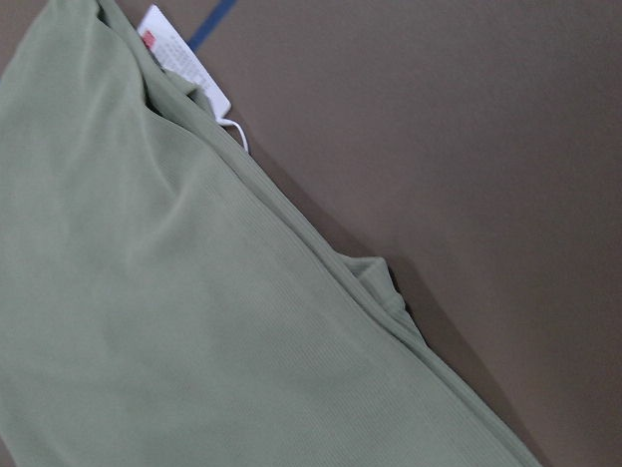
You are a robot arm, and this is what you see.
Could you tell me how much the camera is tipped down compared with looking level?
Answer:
~62 degrees
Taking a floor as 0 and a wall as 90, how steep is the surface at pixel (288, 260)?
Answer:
~3 degrees
